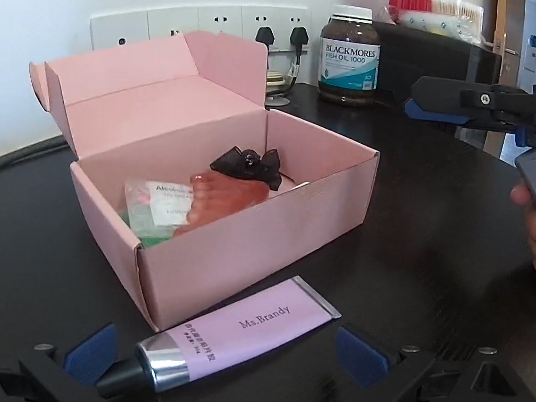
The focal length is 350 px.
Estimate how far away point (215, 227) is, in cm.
16.0
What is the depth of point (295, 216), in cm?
19.3
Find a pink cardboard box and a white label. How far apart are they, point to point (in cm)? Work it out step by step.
Pink cardboard box: at (145, 110), depth ≈ 27.4 cm
White label: at (169, 199), depth ≈ 23.0 cm
Gap in the image plane ≈ 8.7 cm
Depth gap = 27.4 - 23.0 = 4.4 cm
Total distance = √(gap in the image plane² + depth gap²) = √(8.7² + 4.4²) = 9.7 cm
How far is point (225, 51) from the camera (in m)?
0.307
